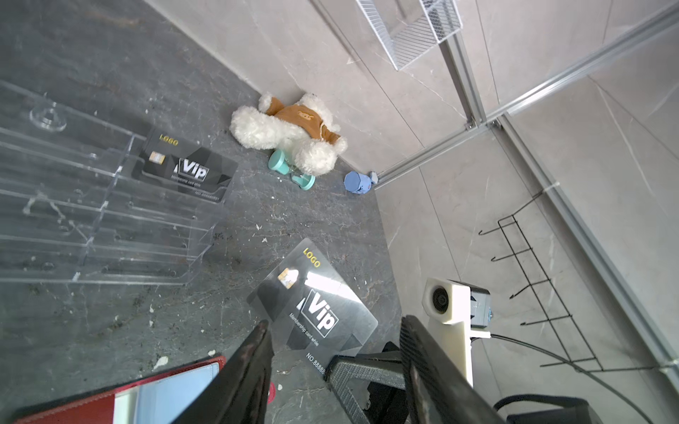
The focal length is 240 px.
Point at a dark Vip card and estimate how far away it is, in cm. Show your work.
Location: (180, 162)
Edges: (176, 190), (195, 143)
Apparent span = √((195 - 176)² + (190 - 143)²) = 51 px
Real span ≈ 5.2 cm
Depth = focal length · real span / apparent span = 240 · 5.2 / 51 = 24.5 cm
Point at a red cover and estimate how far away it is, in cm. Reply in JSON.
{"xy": [90, 410], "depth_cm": 19.8}
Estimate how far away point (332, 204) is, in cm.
64.4
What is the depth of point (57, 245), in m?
0.221
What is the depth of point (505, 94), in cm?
72.4
